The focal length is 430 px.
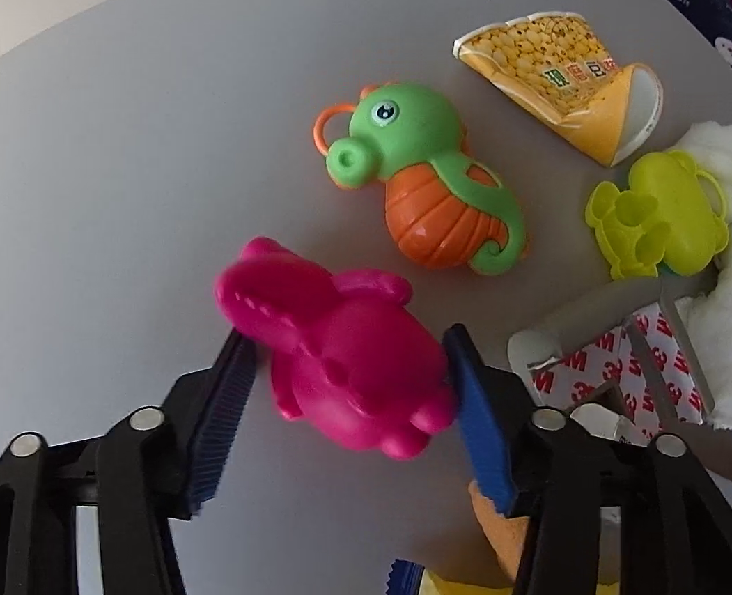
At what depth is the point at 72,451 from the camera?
0.071 meters

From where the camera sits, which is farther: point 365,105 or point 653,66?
point 653,66

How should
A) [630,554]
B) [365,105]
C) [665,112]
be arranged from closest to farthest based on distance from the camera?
[630,554], [365,105], [665,112]

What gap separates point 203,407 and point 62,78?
16.9 centimetres

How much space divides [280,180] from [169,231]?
4.2cm

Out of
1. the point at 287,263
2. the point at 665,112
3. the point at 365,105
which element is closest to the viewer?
the point at 287,263

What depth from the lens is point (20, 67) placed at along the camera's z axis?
0.455 ft

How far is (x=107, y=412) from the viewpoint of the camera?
11.2cm

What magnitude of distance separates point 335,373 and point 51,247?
0.112 meters

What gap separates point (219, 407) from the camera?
0.089 m

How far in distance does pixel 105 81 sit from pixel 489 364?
19.1cm

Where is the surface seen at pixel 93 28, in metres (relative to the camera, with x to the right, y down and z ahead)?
(-0.138, -0.130, 0.152)

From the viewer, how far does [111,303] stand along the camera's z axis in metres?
0.121

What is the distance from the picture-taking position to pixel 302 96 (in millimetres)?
156

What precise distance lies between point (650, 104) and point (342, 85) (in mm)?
143

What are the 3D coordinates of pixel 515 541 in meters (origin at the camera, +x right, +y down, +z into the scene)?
(0.039, 0.065, 0.096)

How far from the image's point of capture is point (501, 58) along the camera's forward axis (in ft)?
0.531

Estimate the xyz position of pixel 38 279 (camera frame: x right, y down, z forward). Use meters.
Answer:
(-0.113, -0.002, 0.118)

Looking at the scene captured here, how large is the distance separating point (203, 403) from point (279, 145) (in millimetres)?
100

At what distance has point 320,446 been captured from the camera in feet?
0.397

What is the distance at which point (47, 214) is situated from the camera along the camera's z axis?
124mm

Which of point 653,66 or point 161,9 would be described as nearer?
point 161,9

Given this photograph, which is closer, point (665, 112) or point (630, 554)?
point (630, 554)
